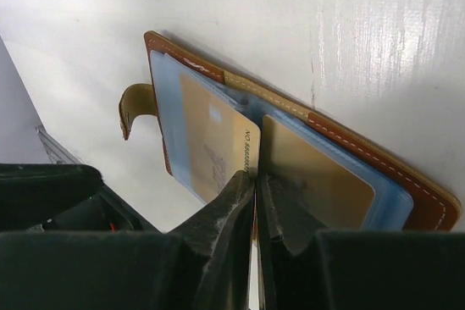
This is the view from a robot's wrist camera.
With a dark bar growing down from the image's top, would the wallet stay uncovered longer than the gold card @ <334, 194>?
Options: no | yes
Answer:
no
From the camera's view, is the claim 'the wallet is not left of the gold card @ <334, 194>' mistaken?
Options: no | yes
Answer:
yes
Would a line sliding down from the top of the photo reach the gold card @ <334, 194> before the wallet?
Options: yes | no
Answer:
no
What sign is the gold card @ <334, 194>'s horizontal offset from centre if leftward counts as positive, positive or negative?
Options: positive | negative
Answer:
negative
